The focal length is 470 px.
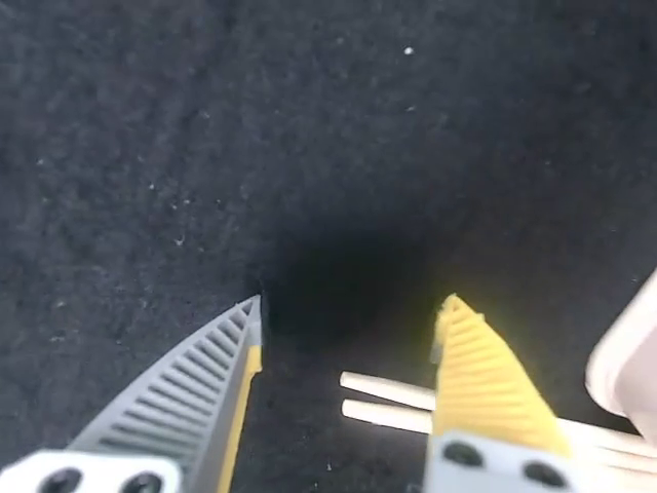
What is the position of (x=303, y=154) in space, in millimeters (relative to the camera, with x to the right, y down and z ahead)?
(-3, -20, 108)

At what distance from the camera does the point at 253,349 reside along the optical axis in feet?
0.363

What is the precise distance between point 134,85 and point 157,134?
0.011m

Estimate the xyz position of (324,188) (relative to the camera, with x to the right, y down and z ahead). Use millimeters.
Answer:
(2, -12, 111)

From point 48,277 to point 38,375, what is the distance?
33mm

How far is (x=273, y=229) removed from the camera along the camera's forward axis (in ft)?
0.379

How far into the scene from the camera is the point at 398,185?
11.1cm

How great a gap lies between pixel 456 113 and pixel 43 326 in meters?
0.118

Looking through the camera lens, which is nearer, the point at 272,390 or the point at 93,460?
the point at 93,460

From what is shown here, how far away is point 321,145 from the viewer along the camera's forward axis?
0.353ft

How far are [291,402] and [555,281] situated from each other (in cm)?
7.9

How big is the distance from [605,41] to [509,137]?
0.026 m

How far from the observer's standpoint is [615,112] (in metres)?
0.105

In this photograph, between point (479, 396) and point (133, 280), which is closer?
point (479, 396)

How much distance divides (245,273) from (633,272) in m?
0.100

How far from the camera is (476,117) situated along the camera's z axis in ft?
0.345

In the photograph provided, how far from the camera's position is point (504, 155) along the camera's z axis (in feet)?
0.356

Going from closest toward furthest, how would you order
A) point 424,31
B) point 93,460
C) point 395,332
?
1. point 93,460
2. point 424,31
3. point 395,332

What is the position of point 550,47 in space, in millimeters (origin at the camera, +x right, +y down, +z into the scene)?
(50, -41, 99)

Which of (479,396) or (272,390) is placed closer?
(479,396)

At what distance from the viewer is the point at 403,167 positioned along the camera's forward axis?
110 millimetres

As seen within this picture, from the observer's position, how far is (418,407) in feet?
0.428

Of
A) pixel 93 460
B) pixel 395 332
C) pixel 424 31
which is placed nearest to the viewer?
pixel 93 460
